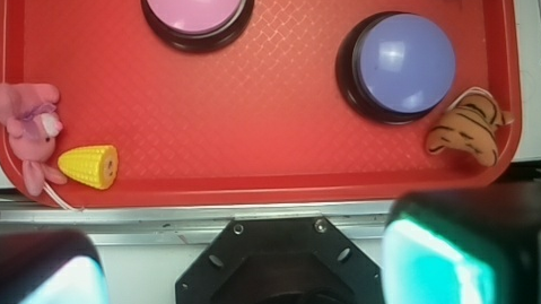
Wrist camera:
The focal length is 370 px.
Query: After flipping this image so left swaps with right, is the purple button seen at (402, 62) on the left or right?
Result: left
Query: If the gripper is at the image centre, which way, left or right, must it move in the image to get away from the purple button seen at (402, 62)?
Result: left
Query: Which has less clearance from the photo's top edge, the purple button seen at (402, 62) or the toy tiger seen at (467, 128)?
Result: the purple button
